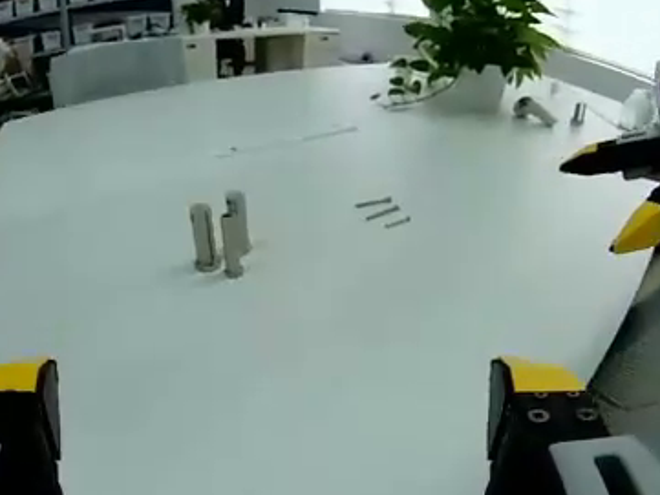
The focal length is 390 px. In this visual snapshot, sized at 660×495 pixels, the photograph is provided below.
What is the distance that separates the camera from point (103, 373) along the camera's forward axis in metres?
0.246

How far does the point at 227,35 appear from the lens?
2.809 metres

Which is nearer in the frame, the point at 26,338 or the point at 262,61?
the point at 26,338

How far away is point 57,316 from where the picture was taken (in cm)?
28.0

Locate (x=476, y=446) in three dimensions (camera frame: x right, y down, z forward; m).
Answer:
(0.103, 0.137, 0.226)

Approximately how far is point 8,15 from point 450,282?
563.0cm

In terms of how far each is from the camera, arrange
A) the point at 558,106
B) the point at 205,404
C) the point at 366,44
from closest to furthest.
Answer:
the point at 205,404, the point at 558,106, the point at 366,44

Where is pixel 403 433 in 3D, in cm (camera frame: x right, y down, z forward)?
(5.2, 12.6, 23.6)

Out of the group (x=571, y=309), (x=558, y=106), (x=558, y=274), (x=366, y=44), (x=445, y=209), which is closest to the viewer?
(x=571, y=309)

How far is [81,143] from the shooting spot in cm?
62.3

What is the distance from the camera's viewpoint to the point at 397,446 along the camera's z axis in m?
0.229

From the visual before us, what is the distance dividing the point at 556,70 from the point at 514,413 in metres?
2.680

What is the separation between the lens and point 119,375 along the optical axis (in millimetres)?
248

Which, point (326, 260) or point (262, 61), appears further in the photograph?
point (262, 61)

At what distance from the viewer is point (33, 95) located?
2812mm

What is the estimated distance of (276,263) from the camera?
0.376m

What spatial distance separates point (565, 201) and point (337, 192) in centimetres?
36.3

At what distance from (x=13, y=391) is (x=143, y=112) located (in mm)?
891

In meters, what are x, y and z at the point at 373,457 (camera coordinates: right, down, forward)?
(0.032, 0.135, 0.222)

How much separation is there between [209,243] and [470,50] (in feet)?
2.616

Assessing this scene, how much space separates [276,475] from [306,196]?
35.4 centimetres

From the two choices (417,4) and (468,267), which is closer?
(468,267)

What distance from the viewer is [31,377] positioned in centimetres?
7.8
